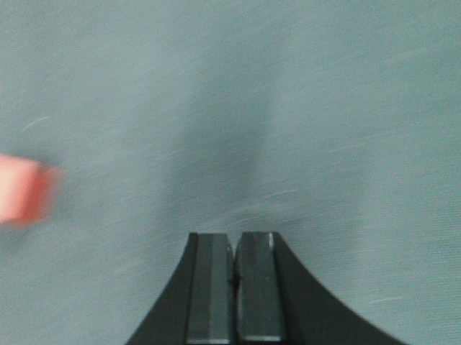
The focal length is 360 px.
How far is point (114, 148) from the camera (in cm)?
25.4
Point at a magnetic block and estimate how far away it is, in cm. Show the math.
Position in the image: (29, 182)
Edges: (22, 226), (31, 160)
Size in pixels = √((31 − 22)² + (226 − 160)²) = 67 px
Physical size ≈ 4.6 cm
Distance from the camera = focal length × physical size / size in pixels = 360 × 4.6 / 67 = 24.7 cm
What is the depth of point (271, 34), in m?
0.277
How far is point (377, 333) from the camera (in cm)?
6.7
